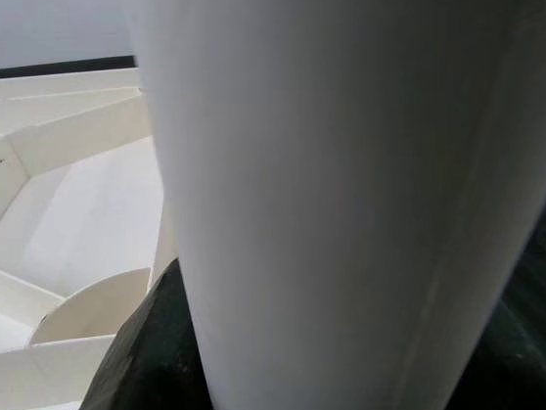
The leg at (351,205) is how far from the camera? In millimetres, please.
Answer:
roughly 42 millimetres
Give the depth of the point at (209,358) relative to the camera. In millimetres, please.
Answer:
roughly 57 millimetres
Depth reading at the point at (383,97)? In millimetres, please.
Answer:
roughly 36 millimetres
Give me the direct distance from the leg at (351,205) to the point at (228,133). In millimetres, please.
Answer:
roughly 15 millimetres
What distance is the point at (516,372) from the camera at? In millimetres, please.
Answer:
roughly 57 millimetres
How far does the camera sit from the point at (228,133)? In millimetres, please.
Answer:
roughly 41 millimetres
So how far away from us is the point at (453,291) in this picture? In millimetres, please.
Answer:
roughly 51 millimetres
